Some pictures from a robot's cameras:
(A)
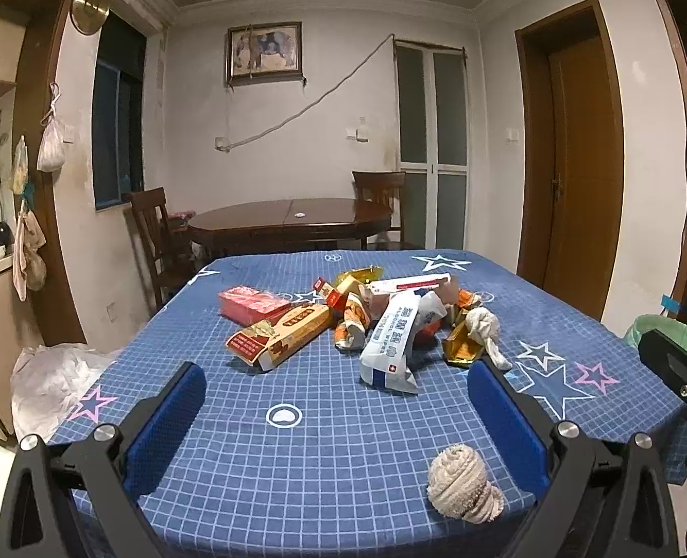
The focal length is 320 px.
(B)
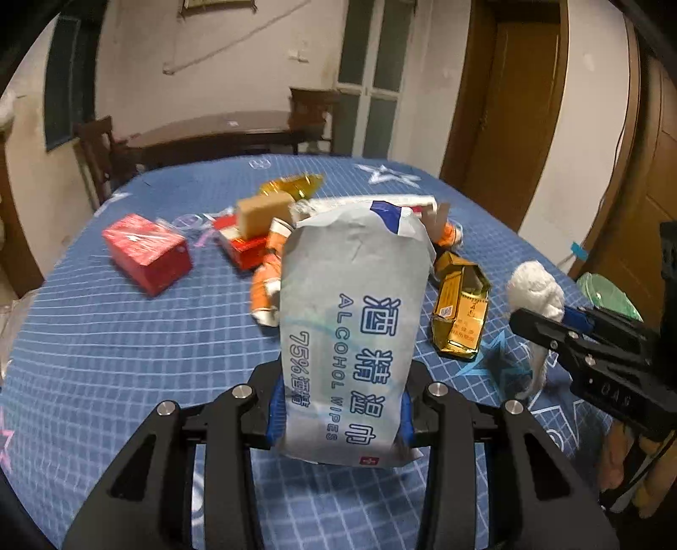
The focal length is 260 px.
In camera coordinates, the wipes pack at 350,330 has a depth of 72 millimetres.
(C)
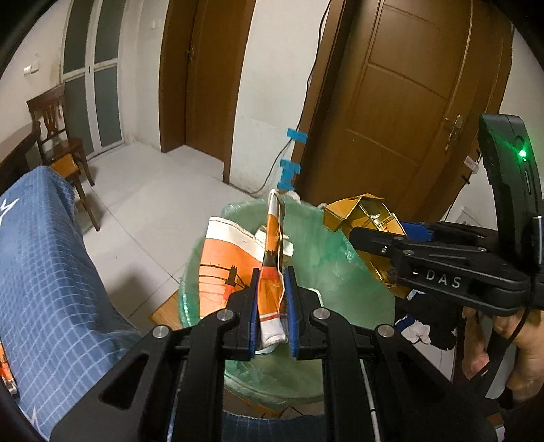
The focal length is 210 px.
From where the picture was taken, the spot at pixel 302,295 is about 90 millimetres away.
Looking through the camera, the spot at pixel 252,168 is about 1496 millimetres away.
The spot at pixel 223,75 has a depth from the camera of 1366 millimetres.
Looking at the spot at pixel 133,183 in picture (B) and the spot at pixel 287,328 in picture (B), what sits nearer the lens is the spot at pixel 287,328 in picture (B).
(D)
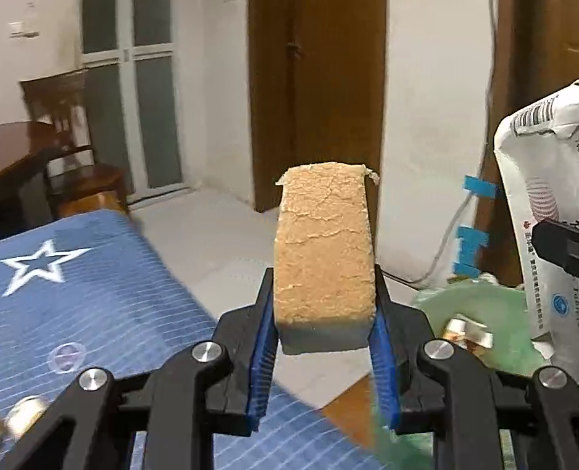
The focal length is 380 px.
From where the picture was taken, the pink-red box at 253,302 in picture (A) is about 471 millimetres away.
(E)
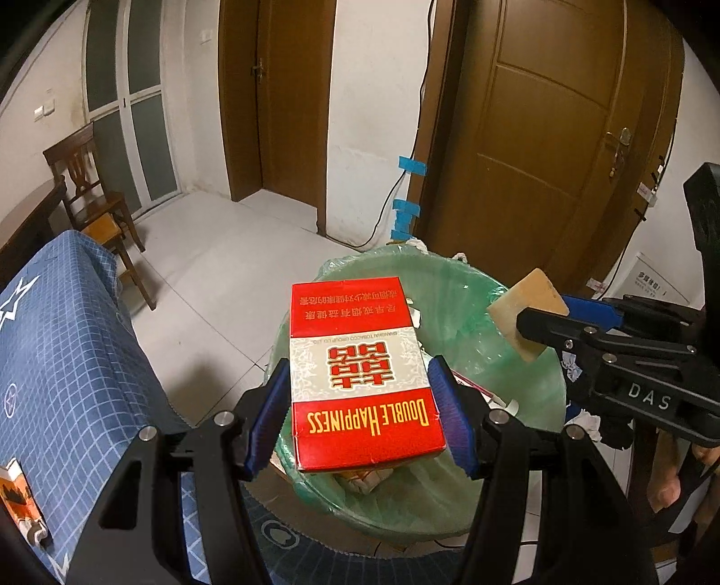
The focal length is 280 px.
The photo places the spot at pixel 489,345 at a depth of 265 millimetres.
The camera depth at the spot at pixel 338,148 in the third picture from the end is 1258 millimetres.
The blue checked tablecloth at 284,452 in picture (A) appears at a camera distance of 235 millimetres.
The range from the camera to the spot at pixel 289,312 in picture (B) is 77 millimetres.
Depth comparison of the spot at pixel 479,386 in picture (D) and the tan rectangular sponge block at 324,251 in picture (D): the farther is the tan rectangular sponge block at 324,251 in picture (D).
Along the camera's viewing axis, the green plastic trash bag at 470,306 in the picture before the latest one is 451 millimetres out.
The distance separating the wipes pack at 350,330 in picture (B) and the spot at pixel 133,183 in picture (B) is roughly 642 millimetres.
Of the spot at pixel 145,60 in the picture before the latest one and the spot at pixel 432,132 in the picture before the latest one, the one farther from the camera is the spot at pixel 145,60 in the picture before the latest one.
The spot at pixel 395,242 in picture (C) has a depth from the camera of 118 millimetres.
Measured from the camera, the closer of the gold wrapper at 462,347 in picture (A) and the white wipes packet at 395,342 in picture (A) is the white wipes packet.
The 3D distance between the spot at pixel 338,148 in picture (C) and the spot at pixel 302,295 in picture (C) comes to 1351 millimetres.
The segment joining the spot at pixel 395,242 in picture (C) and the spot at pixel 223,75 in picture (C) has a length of 1838 millimetres.
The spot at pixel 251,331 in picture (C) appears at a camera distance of 71 millimetres.
